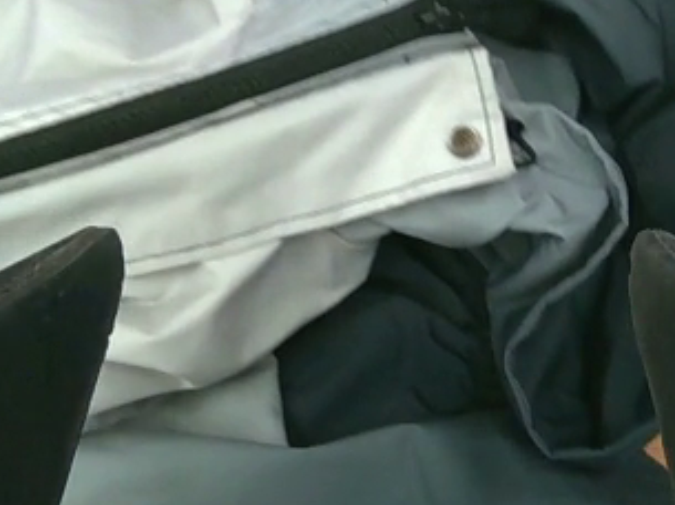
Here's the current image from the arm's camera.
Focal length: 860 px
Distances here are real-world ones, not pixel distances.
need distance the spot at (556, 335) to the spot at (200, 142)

14.6cm

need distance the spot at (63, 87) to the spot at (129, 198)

4.5cm

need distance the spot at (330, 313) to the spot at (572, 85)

16.5cm

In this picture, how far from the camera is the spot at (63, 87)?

30.1cm

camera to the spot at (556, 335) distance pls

31.7cm

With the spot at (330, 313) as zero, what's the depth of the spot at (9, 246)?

-6.3cm

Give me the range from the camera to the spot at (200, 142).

29.5cm

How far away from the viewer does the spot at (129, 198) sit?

30.1cm

